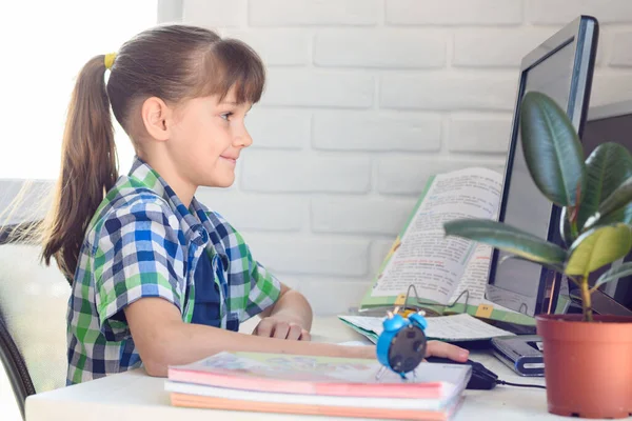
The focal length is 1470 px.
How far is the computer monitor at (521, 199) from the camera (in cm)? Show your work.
Edges: (578, 16), (530, 314)
True size ≈ 39.0 cm
Apparent size = √((578 − 530)² + (314 − 16)²) = 302 px
Depth = focal length × true size ÷ apparent size = 1470 × 39.0 ÷ 302 = 189.8 cm
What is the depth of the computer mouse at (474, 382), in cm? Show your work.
Edges: (426, 359), (498, 381)
True size ≈ 8.7 cm
Apparent size = √((498 − 426)² + (381 − 359)²) = 75 px
Depth = focal length × true size ÷ apparent size = 1470 × 8.7 ÷ 75 = 170.5 cm
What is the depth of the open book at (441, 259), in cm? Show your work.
Edges: (361, 311), (518, 311)
True size ≈ 25.0 cm
Apparent size = 518 − 361 = 157 px
Depth = focal length × true size ÷ apparent size = 1470 × 25.0 ÷ 157 = 234.1 cm
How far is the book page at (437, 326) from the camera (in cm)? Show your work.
Edges: (339, 316), (514, 334)
True size ≈ 24.6 cm
Apparent size = √((514 − 339)² + (334 − 316)²) = 176 px
Depth = focal length × true size ÷ apparent size = 1470 × 24.6 ÷ 176 = 205.5 cm
